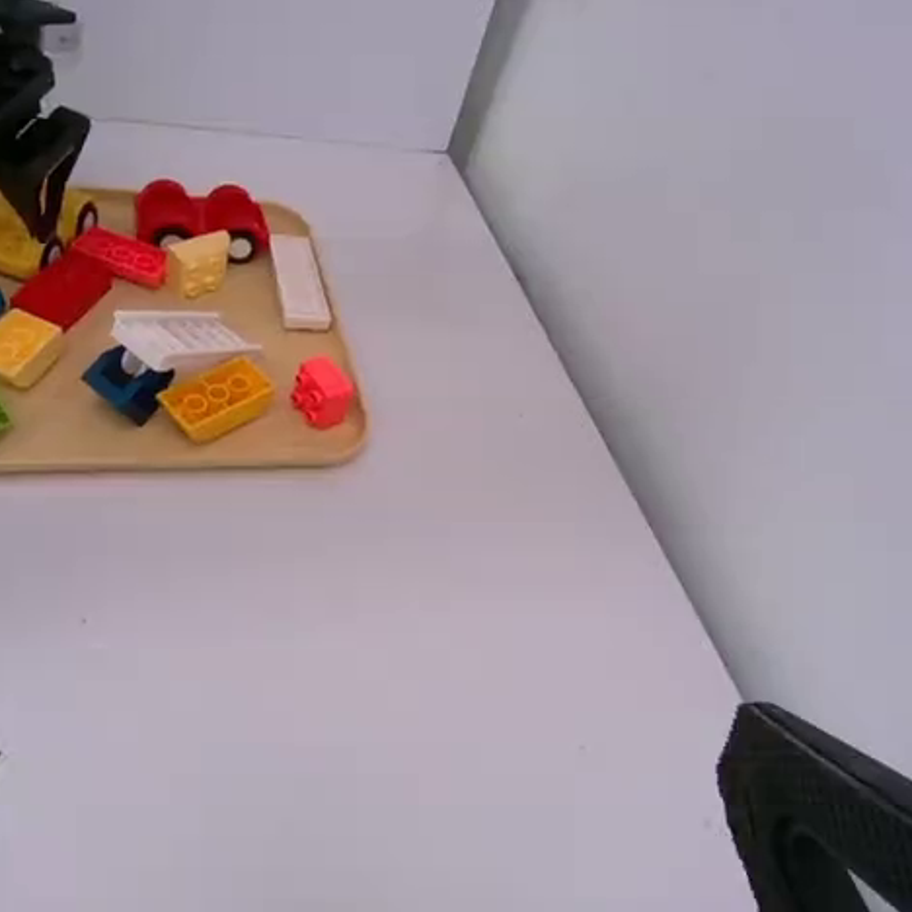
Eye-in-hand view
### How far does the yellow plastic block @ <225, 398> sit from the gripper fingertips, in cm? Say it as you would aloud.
thirty-eight centimetres

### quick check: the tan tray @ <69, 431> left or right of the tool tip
left

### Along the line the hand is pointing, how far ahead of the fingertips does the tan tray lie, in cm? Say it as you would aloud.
thirty-three centimetres

